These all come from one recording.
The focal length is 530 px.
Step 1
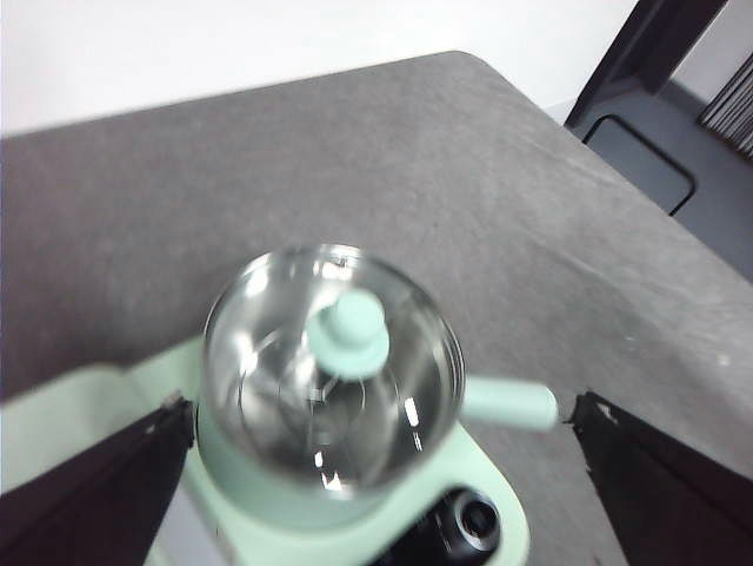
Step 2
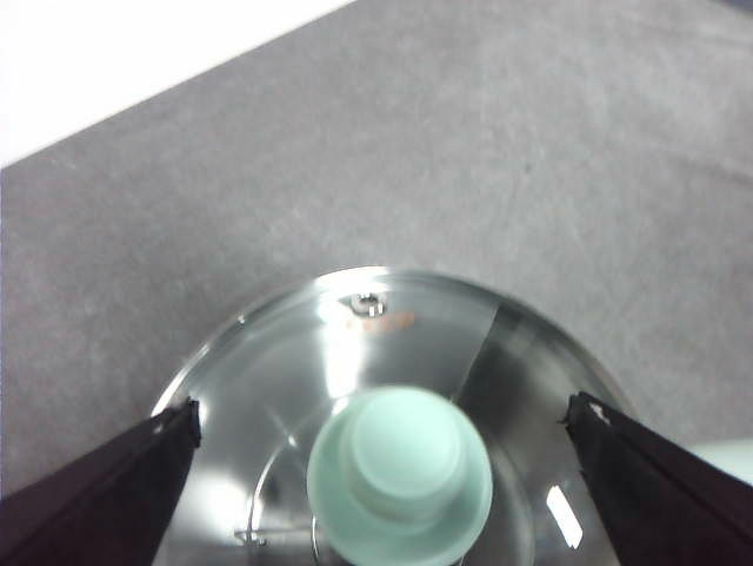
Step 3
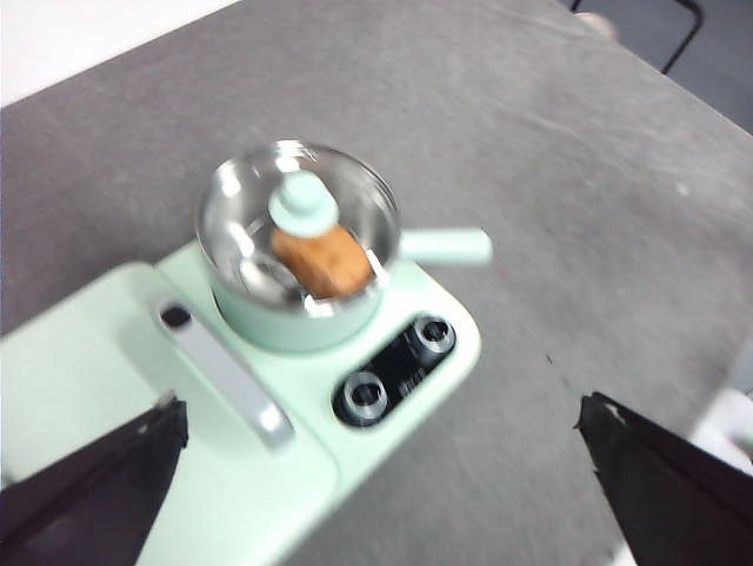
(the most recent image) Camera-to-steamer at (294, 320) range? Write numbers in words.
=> thirty-eight centimetres
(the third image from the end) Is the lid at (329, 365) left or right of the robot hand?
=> left
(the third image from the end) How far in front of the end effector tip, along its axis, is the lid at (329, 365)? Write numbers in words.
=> fifteen centimetres
